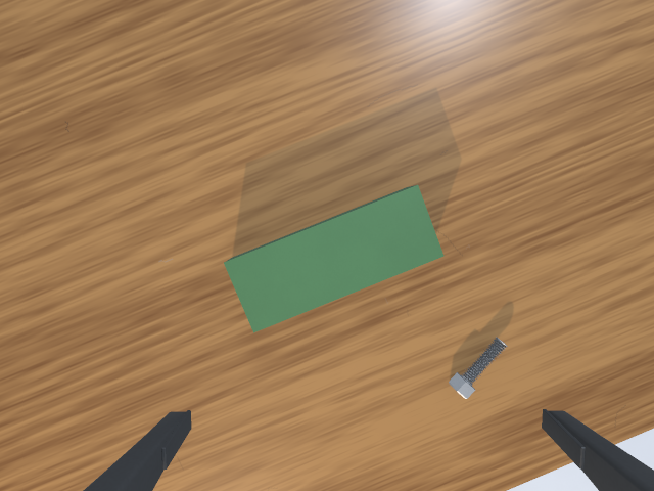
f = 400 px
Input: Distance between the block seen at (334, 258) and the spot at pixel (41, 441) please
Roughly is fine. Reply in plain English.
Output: The distance from the block seen at (334, 258) to the spot at pixel (41, 441) is 8 inches.
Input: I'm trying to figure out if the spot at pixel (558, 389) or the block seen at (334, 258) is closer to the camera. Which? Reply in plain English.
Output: In the depth comparison of the spot at pixel (558, 389) and the block seen at (334, 258), the closer one is the block seen at (334, 258).
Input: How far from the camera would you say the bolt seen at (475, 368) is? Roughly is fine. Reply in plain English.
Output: From the viewpoint of this photo, the bolt seen at (475, 368) is 9 inches away.
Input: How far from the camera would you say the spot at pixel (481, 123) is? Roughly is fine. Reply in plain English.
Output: The spot at pixel (481, 123) is at a depth of 8 inches.
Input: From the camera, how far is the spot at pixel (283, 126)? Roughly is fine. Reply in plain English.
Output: Along the camera's viewing axis, the spot at pixel (283, 126) is 8 inches out.
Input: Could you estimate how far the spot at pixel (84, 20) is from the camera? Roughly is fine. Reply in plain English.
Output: The camera sees the spot at pixel (84, 20) at a depth of 8 inches.
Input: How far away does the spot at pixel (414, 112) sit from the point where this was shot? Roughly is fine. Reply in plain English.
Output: The estimated depth of the spot at pixel (414, 112) from the camera is 8 inches.
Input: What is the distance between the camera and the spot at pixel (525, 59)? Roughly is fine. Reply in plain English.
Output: The spot at pixel (525, 59) is at a depth of 8 inches.
